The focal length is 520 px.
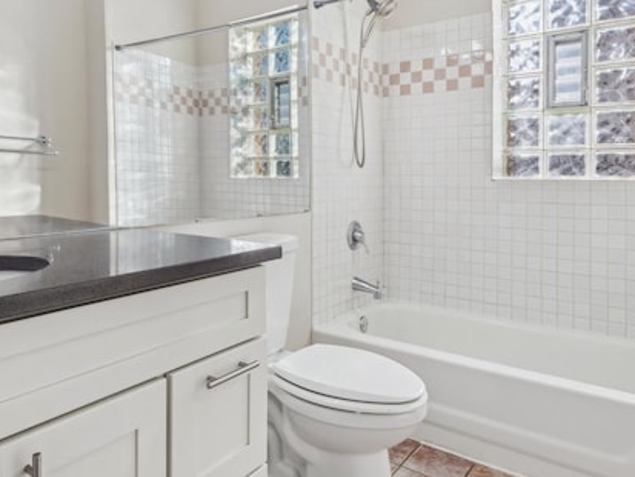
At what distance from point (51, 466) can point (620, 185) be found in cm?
244

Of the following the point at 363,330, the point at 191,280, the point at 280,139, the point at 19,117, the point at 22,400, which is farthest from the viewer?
the point at 363,330

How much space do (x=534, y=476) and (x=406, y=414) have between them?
2.63 feet

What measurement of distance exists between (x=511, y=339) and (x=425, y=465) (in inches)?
32.5

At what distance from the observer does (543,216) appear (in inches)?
101

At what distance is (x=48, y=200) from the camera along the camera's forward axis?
125cm

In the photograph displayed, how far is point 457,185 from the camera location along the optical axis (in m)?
2.77

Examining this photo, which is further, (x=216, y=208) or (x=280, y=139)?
(x=280, y=139)

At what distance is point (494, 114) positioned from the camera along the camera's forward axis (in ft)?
8.66

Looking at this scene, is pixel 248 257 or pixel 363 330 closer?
pixel 248 257

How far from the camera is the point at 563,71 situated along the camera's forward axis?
254cm

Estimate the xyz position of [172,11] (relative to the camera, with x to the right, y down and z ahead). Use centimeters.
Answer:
(-46, -73, 160)

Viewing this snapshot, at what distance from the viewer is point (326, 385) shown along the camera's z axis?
1.57 metres

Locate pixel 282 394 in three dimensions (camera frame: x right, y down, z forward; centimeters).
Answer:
(-12, 49, 167)

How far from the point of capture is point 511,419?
2.02 m

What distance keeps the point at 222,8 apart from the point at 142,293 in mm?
1311

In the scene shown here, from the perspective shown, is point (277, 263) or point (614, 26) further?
point (614, 26)

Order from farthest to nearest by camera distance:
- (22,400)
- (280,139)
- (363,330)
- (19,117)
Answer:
(363,330) → (280,139) → (19,117) → (22,400)

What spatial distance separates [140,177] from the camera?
5.11 feet

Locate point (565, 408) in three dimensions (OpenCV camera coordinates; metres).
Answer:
(0.83, 0.57, 1.92)

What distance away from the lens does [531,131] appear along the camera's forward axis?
265 centimetres

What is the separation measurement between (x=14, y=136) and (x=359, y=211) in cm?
186

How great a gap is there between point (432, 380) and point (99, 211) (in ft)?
4.77
